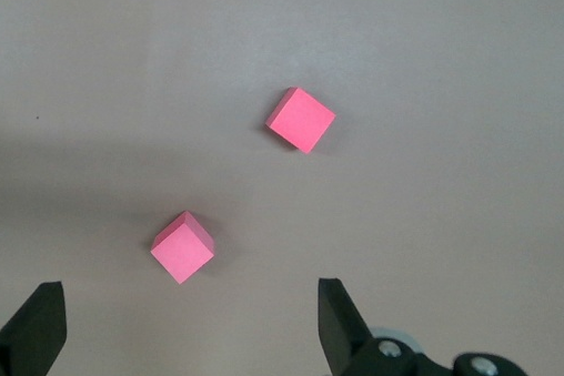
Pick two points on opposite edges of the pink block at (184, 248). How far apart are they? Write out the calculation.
True span ≈ 6.9 cm
Edges: (165, 227), (201, 267)
Span in the image = √((201 - 165)² + (267 - 227)²) = 54 px
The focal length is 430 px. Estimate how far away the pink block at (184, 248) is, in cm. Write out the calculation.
Depth = focal length × true span / span in the image = 430 × 6.9 / 54 = 54.9 cm
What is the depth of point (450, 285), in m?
0.62
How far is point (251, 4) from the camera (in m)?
0.58
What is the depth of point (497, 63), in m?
0.59
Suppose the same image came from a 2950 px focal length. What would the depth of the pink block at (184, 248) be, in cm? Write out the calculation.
Depth = focal length × true span / span in the image = 2950 × 6.9 / 54 = 376.9 cm
